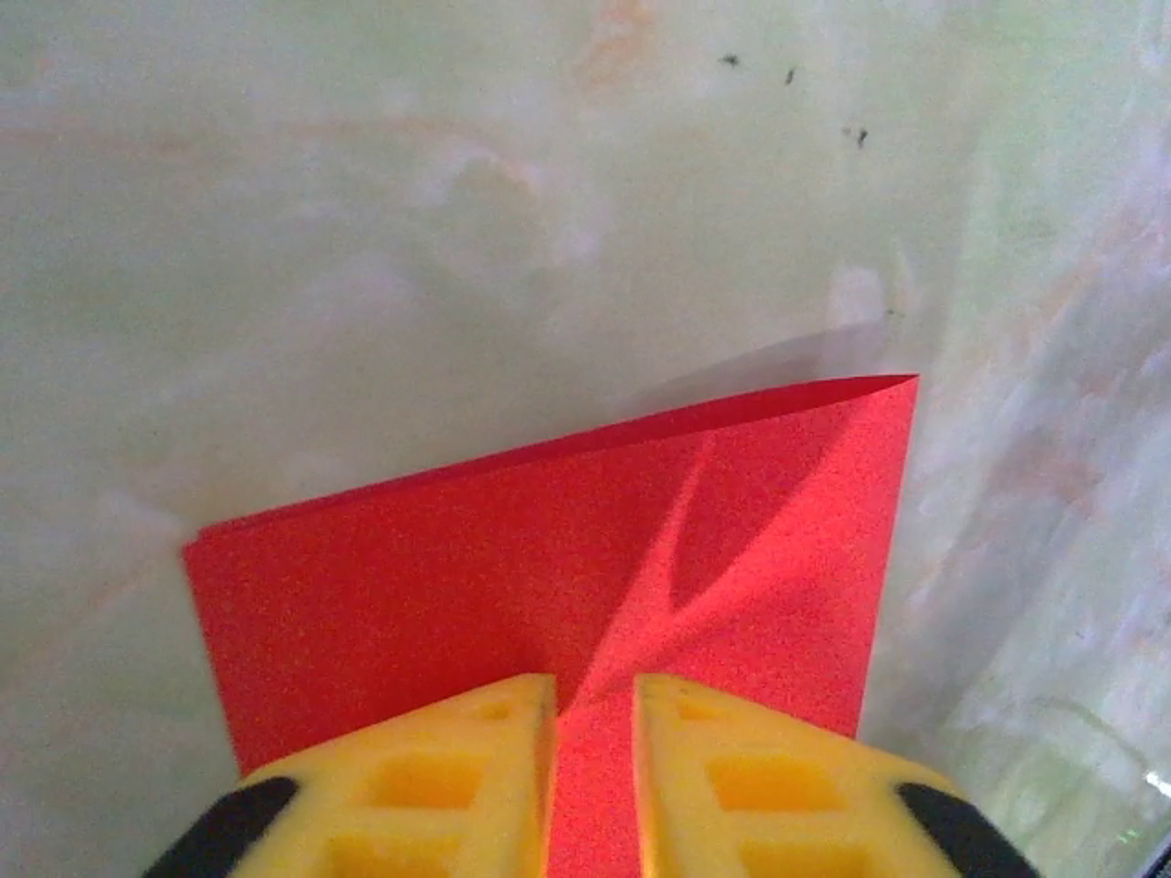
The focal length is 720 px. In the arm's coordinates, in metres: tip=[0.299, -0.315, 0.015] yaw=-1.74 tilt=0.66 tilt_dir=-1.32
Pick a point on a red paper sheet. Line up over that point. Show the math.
Red paper sheet: at (705, 540)
Where the gripper would land: (593, 663)
Gap right in the picture ≈ 0.016 m
Gap up in the picture ≈ 0.015 m
Picture right, in the arm's axes = (cos(yaw), sin(yaw)) = (cos(-1.74), sin(-1.74)) = (-0.168, -0.986)
Picture up, in the arm's axes = (-sin(yaw), cos(yaw)) = (0.986, -0.168)
Move = gap right × picture right + gap up × picture up = 0.016 × (-0.168, -0.986) + 0.015 × (0.986, -0.168) = (0.012, -0.018) m
Target = tip + move = (0.299, -0.315) + (0.012, -0.018) = (0.311, -0.333) m
Length of the move = √(0.012² + (-0.018)²) = 0.022 m
Already lined up (within 0.02 m)? 0.022 ≥ 0.02, so no
